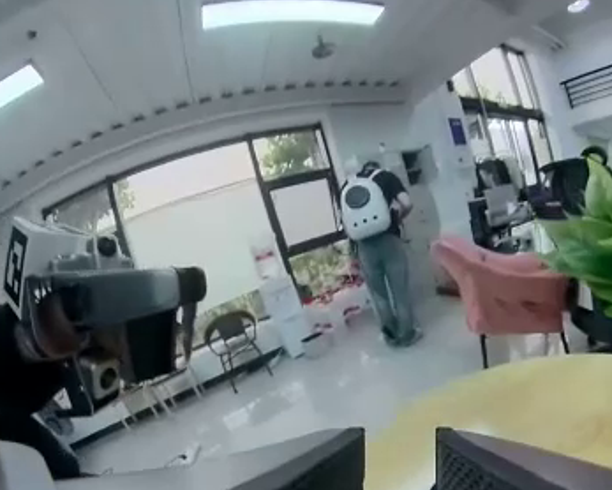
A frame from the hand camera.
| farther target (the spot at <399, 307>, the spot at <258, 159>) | The spot at <258, 159> |
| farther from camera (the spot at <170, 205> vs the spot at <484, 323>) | The spot at <170, 205> |
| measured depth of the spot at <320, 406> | 1.73 m |
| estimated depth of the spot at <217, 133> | 3.19 m |
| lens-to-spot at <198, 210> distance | 3.31 m |
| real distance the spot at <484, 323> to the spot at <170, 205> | 3.38 m |
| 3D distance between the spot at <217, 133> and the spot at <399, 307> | 2.78 m |
